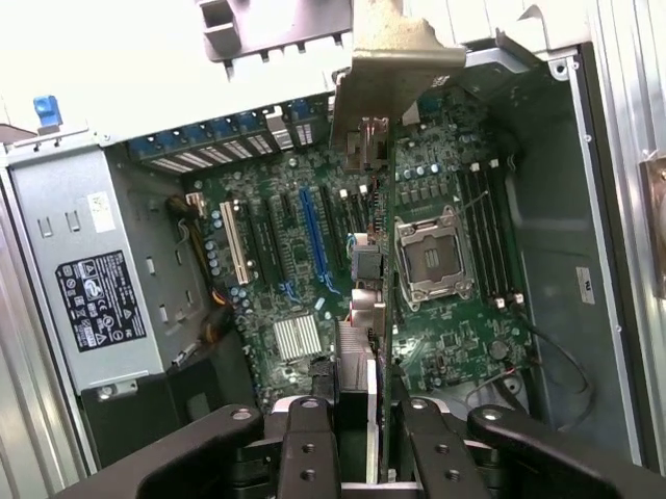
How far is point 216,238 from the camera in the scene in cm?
42.7

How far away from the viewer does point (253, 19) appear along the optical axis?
1.398 feet

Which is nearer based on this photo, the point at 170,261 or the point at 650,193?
the point at 170,261

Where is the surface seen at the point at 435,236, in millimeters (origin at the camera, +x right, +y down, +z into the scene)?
(108, -19, 428)

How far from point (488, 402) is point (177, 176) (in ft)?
1.38

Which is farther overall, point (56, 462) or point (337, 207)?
point (56, 462)

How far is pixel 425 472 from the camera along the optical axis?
79 mm

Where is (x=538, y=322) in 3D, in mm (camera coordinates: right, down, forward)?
(217, 72, 428)

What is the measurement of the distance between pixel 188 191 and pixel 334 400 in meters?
0.35

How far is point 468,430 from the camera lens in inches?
4.10

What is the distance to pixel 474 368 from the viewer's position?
447 millimetres

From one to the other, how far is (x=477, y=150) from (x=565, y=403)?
0.27 metres

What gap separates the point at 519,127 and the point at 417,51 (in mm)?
338

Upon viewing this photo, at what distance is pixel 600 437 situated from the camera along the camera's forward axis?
0.35 metres

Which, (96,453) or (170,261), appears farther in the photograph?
(170,261)

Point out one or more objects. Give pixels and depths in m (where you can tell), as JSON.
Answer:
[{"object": "silver bracket", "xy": [390, 78]}, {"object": "processor socket", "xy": [431, 256], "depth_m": 0.433}, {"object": "motherboard", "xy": [457, 344], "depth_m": 0.444}, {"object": "gpu", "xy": [381, 300]}]

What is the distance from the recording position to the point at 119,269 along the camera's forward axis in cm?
28.6

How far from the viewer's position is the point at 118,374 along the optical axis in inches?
11.51
